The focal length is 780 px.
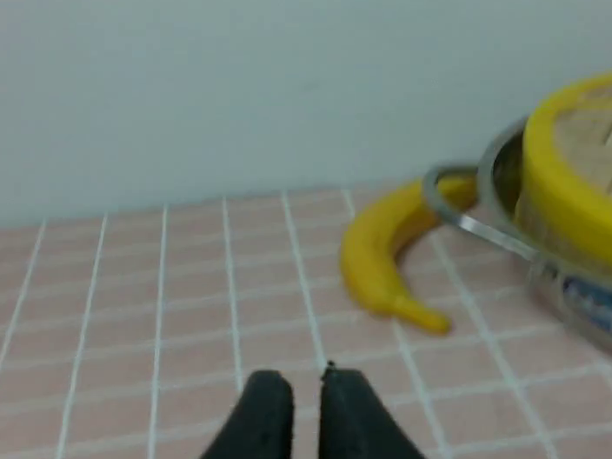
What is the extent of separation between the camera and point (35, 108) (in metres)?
0.56

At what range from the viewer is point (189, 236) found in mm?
552

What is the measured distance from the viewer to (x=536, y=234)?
16.86 inches

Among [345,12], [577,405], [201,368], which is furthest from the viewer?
[345,12]

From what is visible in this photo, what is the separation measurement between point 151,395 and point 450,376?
0.16 meters

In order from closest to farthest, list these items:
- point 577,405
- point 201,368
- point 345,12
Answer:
point 577,405 < point 201,368 < point 345,12

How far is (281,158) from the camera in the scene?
24.00 inches

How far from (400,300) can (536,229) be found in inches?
3.32

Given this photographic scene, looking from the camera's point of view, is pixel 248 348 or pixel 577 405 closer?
pixel 577 405

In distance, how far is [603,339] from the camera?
0.40 meters

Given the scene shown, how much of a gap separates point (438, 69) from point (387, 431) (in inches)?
20.23

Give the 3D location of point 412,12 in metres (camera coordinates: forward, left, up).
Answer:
(0.556, -0.075, 0.153)

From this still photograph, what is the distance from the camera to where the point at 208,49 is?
1.819ft

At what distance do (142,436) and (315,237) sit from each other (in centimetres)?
19.7

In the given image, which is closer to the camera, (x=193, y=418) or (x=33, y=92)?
(x=193, y=418)

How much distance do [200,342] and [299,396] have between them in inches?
2.96

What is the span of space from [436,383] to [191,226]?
0.761ft

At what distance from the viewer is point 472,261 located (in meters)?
0.50

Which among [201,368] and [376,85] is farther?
[376,85]

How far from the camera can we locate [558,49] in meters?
0.58

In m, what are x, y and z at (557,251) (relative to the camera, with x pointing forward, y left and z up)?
(0.412, -0.131, -0.012)

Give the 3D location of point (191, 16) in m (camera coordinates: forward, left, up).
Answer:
(0.540, 0.079, 0.146)

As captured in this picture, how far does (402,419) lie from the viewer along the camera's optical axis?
15.35 inches
